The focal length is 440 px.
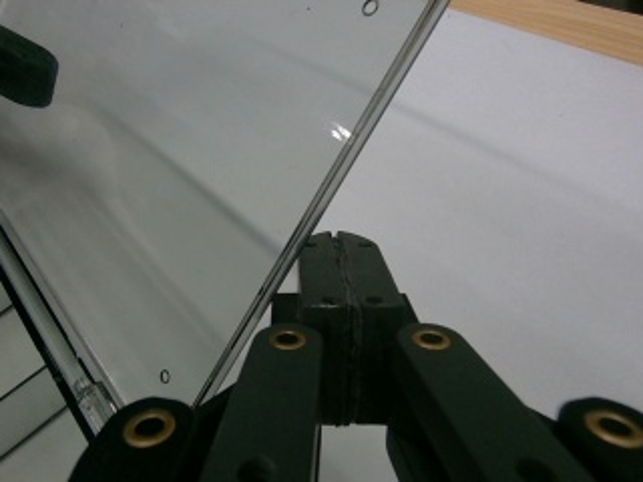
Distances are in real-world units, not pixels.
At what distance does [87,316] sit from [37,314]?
0.052 metres

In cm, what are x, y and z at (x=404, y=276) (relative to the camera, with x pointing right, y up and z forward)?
(3.2, -1.4, 17.3)

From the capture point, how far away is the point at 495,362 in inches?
5.88

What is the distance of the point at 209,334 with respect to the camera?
164mm

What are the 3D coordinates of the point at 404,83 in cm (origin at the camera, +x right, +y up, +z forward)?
(4.7, 9.0, 25.2)

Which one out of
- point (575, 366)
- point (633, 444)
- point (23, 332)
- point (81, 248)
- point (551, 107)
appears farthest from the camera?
point (551, 107)

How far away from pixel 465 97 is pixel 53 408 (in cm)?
23.8

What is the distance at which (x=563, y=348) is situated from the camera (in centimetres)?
15.0

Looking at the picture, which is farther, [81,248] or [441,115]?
[441,115]

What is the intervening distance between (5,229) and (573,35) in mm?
343

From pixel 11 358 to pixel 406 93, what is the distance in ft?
0.746

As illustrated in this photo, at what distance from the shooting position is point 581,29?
0.300 m

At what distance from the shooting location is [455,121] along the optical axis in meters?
0.227

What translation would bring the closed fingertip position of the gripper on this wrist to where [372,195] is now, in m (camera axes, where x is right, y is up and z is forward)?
(0.021, 0.027, 0.088)

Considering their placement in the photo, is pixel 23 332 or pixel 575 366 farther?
pixel 23 332

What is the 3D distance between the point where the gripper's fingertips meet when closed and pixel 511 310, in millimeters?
83

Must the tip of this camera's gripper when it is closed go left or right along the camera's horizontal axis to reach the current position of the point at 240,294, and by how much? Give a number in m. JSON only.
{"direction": "left", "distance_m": 0.035}

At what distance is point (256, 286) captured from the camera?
17.5cm

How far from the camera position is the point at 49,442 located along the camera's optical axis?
142 millimetres

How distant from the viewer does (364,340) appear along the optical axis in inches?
3.04

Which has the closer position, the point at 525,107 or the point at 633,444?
the point at 633,444

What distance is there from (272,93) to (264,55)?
0.039 meters

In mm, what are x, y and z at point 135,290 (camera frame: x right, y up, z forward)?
(-78, -21, 179)

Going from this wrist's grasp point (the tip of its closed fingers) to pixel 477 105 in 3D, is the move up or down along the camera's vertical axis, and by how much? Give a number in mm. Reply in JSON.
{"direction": "up", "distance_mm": 78}

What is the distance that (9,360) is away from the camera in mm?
163

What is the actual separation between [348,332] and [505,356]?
9.6cm

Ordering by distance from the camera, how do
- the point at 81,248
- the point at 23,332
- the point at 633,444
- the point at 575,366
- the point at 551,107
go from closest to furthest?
the point at 633,444 < the point at 575,366 < the point at 23,332 < the point at 81,248 < the point at 551,107
